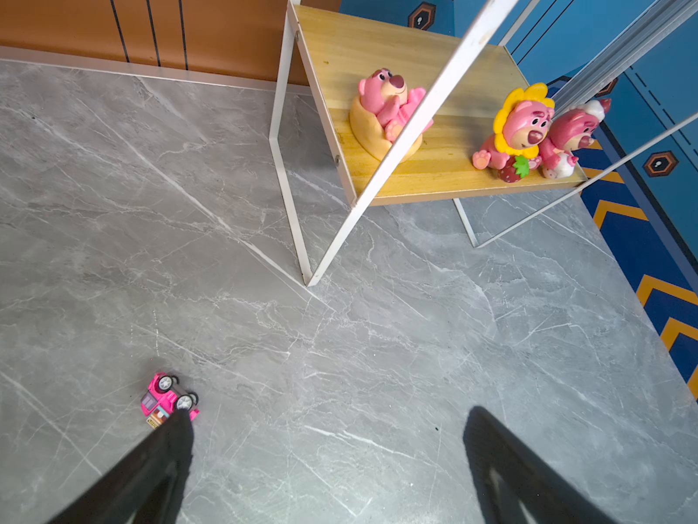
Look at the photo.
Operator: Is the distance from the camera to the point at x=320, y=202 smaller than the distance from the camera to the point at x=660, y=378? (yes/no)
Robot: Yes.
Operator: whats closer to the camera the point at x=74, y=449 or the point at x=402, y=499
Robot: point at x=74, y=449
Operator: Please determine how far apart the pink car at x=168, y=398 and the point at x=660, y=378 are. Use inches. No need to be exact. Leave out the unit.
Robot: 29
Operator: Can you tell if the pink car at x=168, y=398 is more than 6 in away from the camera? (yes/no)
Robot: Yes.
